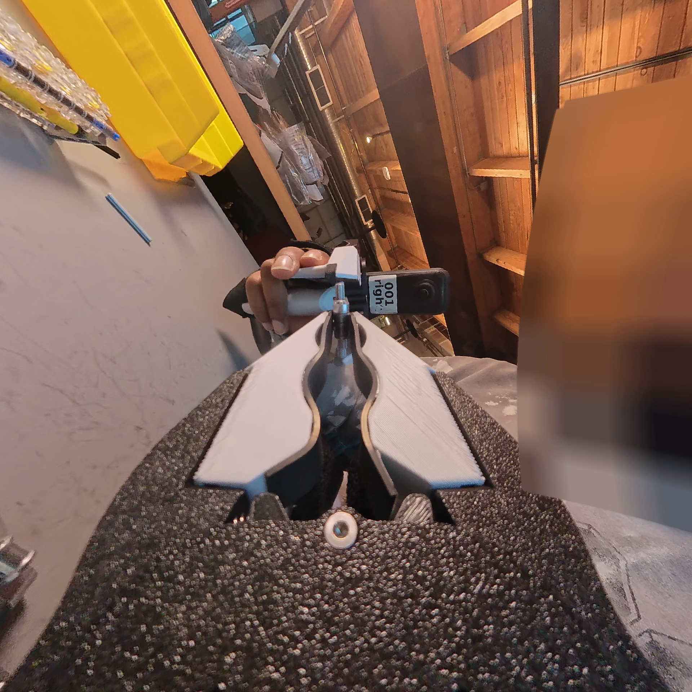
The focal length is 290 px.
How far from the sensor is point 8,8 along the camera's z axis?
0.222 meters

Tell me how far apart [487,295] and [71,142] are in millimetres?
5182

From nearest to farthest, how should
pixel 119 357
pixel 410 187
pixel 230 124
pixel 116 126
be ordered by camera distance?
pixel 119 357 → pixel 116 126 → pixel 230 124 → pixel 410 187

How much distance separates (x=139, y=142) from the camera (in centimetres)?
29.9

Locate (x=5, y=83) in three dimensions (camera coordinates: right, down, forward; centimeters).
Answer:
(-16.8, -13.0, 14.3)

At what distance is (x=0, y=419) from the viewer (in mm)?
94

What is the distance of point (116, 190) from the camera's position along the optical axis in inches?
9.37

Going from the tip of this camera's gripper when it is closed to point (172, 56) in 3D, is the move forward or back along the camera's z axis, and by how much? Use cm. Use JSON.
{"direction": "forward", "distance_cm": 11.6}

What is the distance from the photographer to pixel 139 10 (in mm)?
252

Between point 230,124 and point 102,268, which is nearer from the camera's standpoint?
point 102,268

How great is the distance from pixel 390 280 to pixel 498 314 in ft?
17.265

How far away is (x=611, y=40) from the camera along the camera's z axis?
2.086 metres

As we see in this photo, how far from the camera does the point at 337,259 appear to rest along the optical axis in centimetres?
18.2

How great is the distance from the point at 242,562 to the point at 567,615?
0.164 ft

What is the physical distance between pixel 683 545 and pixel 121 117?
23.21 inches

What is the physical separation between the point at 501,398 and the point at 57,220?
1.427 ft

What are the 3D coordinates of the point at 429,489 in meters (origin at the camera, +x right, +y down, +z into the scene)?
(0.018, 0.031, 0.063)

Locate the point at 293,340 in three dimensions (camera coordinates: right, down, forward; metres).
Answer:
(-0.020, -0.002, 0.112)

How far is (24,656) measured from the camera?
0.075 m

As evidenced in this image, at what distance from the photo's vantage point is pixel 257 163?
22.56 inches

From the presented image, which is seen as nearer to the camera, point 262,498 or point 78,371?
point 262,498

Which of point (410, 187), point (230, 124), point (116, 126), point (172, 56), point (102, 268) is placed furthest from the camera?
point (410, 187)

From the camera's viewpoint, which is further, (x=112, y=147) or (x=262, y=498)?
(x=112, y=147)

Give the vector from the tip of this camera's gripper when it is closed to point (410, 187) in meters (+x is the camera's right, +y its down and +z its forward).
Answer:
(0.963, -2.344, 4.170)

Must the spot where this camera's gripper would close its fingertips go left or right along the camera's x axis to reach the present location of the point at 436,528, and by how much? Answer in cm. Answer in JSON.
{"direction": "right", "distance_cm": 1.6}

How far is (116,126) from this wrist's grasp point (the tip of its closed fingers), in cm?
33.9

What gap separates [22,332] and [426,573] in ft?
0.527
